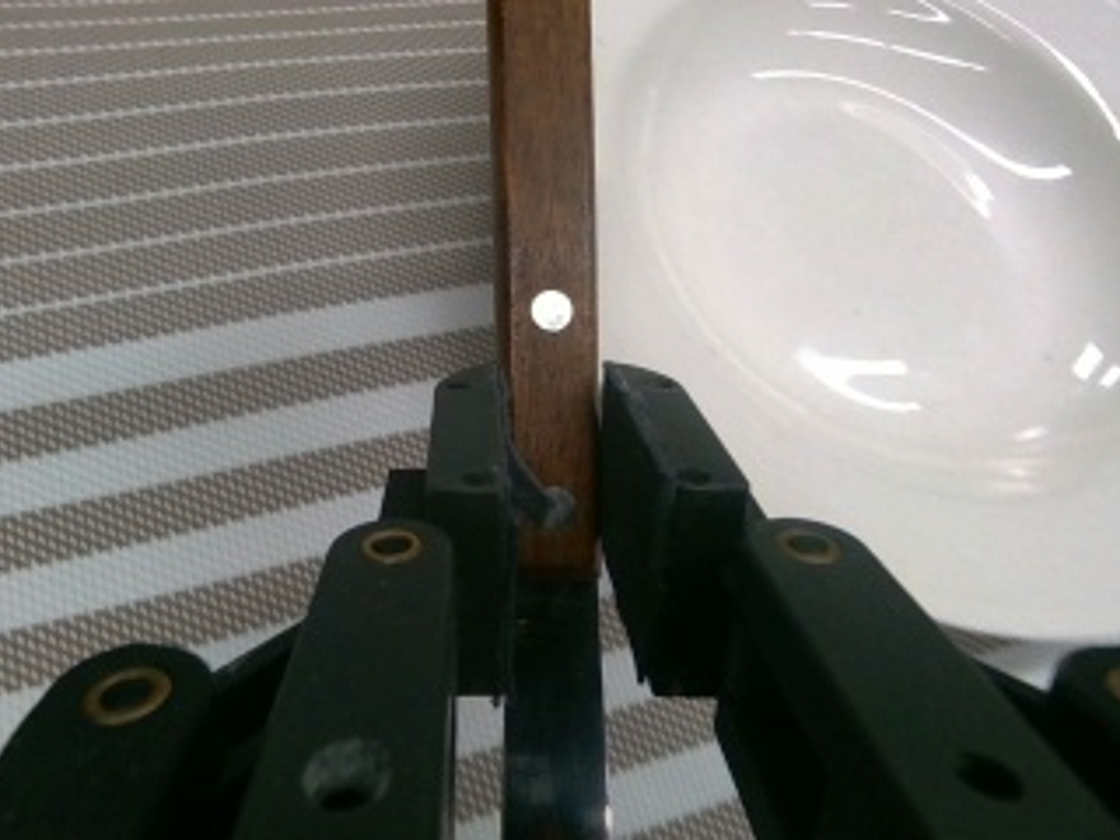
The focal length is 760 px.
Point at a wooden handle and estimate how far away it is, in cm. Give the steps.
Location: (544, 428)
Edges: (500, 289), (594, 287)
Size in the image = √((594 - 500)² + (289 - 287)²) = 94 px
True size ≈ 1.3 cm
Depth = focal length · true size / size in the image = 760 · 1.3 / 94 = 10.5 cm
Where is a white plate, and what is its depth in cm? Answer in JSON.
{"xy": [911, 176], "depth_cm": 21.9}
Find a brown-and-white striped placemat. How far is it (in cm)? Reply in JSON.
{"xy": [194, 166], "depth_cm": 19.1}
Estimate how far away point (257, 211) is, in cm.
18.9
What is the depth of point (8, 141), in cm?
18.6
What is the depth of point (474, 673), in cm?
8.2
